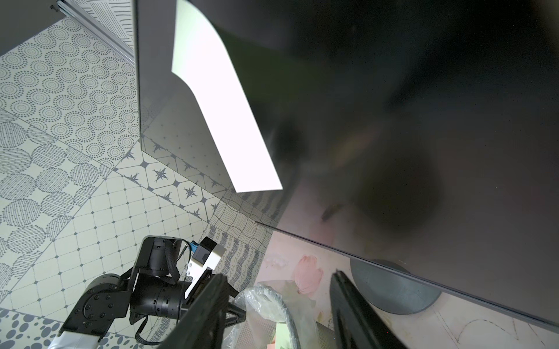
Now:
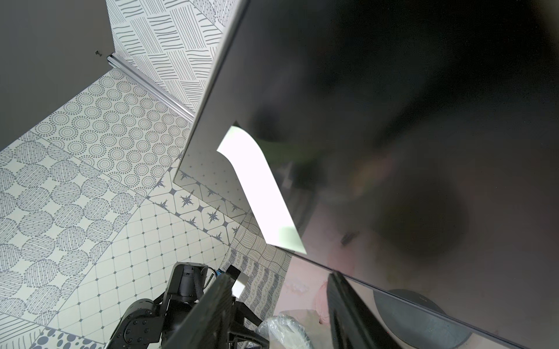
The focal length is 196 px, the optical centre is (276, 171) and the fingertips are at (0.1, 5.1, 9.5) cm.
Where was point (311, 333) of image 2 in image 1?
[288, 301]
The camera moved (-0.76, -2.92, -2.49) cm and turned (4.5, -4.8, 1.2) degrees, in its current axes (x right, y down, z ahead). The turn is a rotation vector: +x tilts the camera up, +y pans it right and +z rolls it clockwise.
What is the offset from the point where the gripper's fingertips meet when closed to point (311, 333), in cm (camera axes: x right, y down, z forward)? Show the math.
Same point in image 1: (288, 301)
Lens distortion: small
With the camera's turn undone = (288, 301) rotated by (-4.5, 4.8, -1.2) degrees = (309, 325)
Shift in y = 325 - 333 = -8 px, too small to triangulate
Depth ≈ 28.9 cm
Right of the camera ≈ 5.1 cm
Down from the camera ≈ 22.5 cm
Offset = (right, down, depth) - fingertips = (5.1, 22.5, 28.9) - (0.1, 5.1, 9.5) = (5.0, 17.4, 19.4) cm
Would the fingertips close on that exact spot? no
